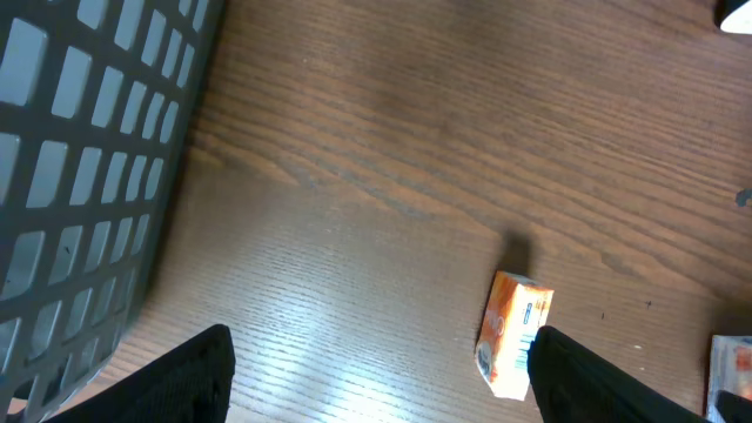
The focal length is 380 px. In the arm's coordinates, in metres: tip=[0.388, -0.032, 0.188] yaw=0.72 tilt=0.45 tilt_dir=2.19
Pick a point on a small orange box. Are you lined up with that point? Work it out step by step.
Small orange box: pixel (518, 306)
Spot straight below the gripper: (365, 254)
Error right in the picture ≈ 0.097 m
Error up in the picture ≈ -0.027 m
Picture right, in the arm's axes = (cos(yaw), sin(yaw)) = (cos(0.72), sin(0.72)) = (0.752, 0.659)
Picture up, in the arm's axes = (-sin(yaw), cos(yaw)) = (-0.659, 0.752)
Move = error right · picture right + error up · picture up = 0.097 · (0.752, 0.659) + (-0.027) · (-0.659, 0.752) = (0.091, 0.044) m
Target = tip + move = (0.388, -0.032) + (0.091, 0.044) = (0.479, 0.012) m
Length of the move = √(0.091² + 0.044²) = 0.101 m
Lined up (within 0.02 m)? 0.101 ≥ 0.02, so no
